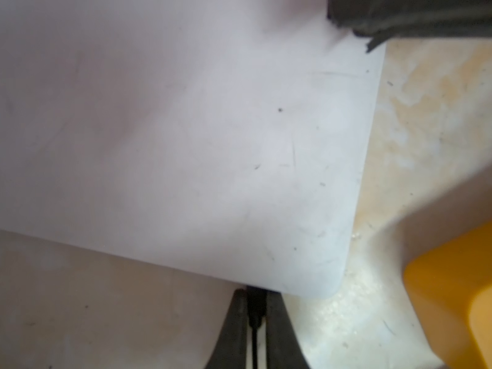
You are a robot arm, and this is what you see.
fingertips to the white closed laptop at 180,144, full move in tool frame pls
Head 3cm to the left, 6cm up and 2cm forward.
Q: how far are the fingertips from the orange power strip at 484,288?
Around 8cm to the orange power strip at 484,288.
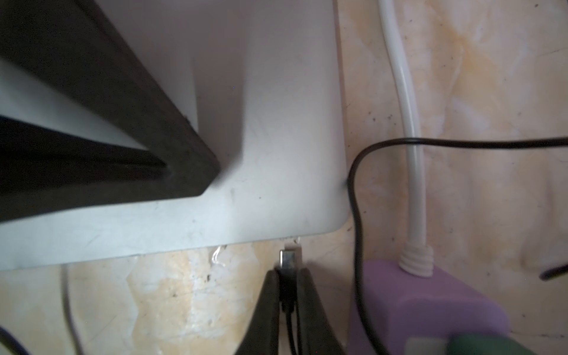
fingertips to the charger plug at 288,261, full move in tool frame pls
Head 0cm to the right, 1cm up and 1cm forward.
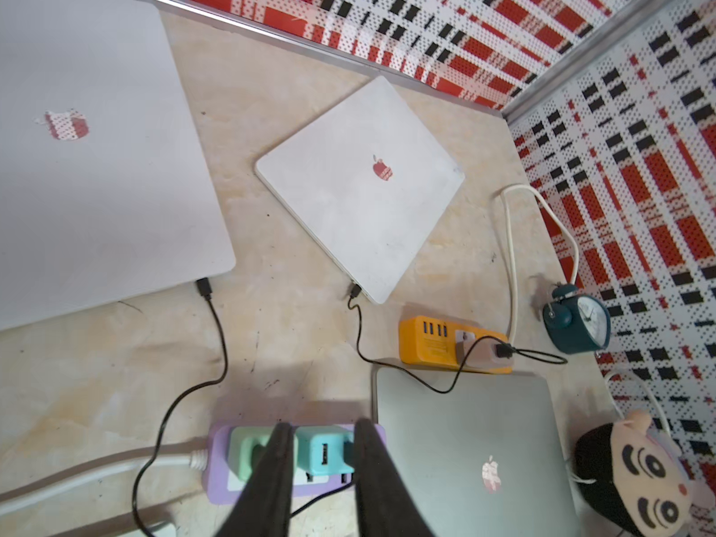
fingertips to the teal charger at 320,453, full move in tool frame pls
Head 0cm to the right, 12cm down and 7cm forward.
